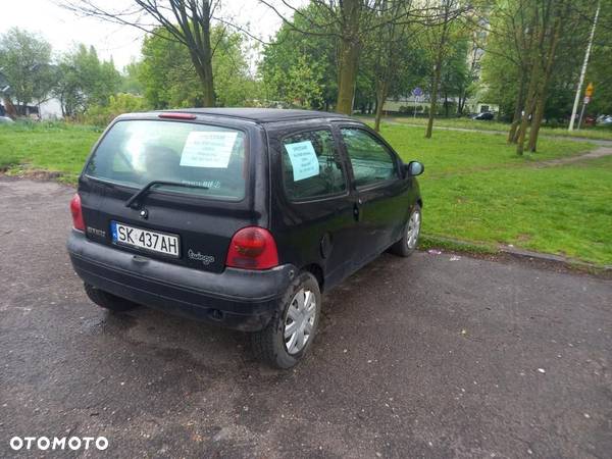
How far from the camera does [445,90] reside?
5684cm

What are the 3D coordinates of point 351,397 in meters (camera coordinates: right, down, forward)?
(0.28, 1.03, 2.64)

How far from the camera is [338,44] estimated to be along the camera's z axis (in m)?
11.4

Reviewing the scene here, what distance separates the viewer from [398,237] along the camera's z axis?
4719 millimetres

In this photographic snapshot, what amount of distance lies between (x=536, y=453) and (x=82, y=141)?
53.1 feet

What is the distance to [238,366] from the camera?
291 cm

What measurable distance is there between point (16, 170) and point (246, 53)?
69.9 ft

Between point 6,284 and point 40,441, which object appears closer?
point 40,441

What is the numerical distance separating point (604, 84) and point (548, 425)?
40539mm

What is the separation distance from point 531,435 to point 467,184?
24.8ft

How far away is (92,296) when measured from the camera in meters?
3.41

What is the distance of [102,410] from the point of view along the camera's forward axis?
8.04ft

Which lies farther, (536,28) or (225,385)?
(536,28)

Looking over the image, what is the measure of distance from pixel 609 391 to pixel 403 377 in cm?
134

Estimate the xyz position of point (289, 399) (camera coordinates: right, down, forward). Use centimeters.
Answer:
(-10, 103, 262)

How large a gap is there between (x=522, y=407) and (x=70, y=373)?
2.83m

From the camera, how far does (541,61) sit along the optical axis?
15.2 metres

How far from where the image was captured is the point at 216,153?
267cm

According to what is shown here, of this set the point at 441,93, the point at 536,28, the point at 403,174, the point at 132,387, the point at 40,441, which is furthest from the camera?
the point at 441,93

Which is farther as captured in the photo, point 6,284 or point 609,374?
point 6,284

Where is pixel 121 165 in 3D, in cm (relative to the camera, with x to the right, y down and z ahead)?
(-127, -44, 297)

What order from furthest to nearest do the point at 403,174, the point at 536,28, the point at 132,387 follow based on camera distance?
the point at 536,28, the point at 403,174, the point at 132,387

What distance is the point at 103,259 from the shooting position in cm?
291
